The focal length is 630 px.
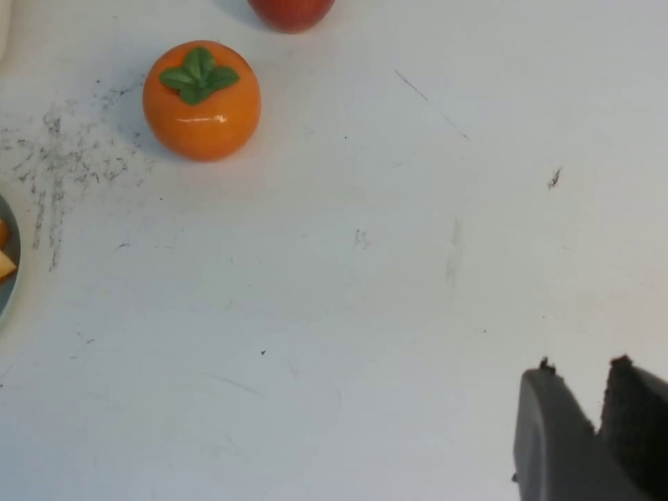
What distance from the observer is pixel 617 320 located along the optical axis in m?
0.41

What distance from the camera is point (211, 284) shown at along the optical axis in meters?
0.42

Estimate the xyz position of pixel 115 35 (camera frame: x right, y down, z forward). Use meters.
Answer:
(-0.187, -0.184, 0.548)

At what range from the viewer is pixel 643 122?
507 millimetres

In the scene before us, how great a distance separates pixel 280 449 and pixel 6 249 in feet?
0.76

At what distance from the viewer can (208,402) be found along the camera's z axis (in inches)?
15.07

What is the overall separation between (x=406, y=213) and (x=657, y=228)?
179 millimetres

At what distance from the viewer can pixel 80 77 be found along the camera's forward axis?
52.1 cm

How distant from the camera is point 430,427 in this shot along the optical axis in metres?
0.38

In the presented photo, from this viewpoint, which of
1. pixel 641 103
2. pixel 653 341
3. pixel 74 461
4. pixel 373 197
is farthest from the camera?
pixel 641 103

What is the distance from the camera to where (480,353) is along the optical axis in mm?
402

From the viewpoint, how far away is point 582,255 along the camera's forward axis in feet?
1.45

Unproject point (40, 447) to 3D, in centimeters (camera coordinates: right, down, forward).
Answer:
(-17.1, 11.5, 36.7)

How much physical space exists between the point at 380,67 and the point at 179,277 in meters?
0.25

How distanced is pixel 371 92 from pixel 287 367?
0.25m

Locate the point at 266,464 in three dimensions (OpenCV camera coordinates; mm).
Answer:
(-39, 124, 364)

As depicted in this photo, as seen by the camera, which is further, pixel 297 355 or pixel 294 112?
pixel 294 112

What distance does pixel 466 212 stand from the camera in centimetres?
45.9

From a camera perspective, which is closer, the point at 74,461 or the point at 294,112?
the point at 74,461

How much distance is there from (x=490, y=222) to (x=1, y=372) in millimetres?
338

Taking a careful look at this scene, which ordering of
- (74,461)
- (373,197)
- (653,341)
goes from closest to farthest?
(74,461), (653,341), (373,197)

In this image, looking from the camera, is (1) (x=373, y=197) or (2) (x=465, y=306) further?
(1) (x=373, y=197)

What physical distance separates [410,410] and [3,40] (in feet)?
1.39
